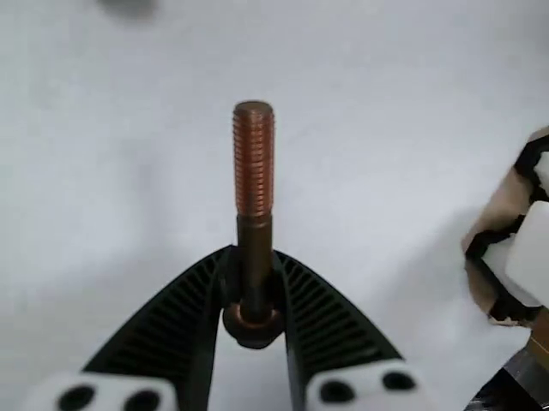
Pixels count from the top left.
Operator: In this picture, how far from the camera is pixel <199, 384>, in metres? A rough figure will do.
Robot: 0.09 m
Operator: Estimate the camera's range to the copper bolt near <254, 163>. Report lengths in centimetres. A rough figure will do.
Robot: 9 cm
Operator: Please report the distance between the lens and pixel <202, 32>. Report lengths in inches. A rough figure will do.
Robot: 5 in
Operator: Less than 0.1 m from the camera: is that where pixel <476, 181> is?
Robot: no
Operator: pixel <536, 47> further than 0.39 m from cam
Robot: no
